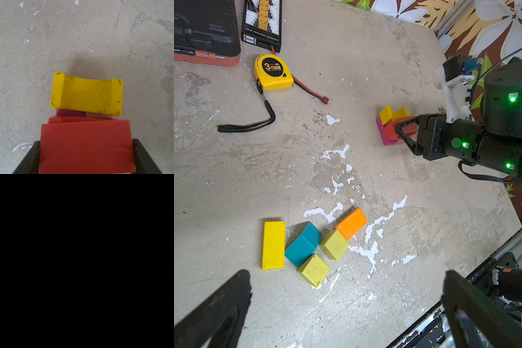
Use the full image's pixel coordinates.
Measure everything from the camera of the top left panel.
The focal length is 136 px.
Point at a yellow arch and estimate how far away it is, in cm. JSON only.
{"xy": [86, 94], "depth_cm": 12.4}
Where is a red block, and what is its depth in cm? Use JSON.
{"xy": [86, 150], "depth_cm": 7.9}
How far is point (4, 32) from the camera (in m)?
0.17
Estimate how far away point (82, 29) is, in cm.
17.1
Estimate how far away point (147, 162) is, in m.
0.07
